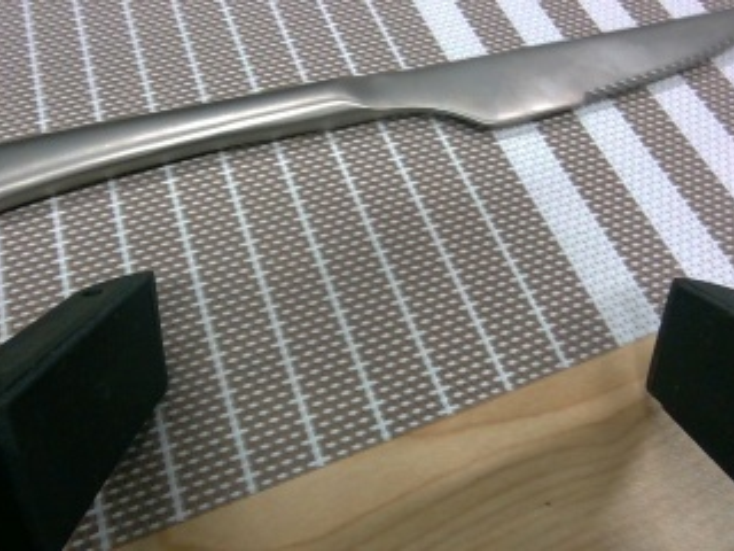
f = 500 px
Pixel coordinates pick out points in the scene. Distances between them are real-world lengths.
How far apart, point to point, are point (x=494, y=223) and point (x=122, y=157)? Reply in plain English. The segment joining point (x=494, y=223) and point (x=122, y=157) has a length of 84 millimetres.
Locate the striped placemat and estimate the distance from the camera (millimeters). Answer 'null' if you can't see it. (x=310, y=285), 104 millimetres
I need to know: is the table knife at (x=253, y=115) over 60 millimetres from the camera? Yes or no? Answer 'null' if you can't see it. Yes.
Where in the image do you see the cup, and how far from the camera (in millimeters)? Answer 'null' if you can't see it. null
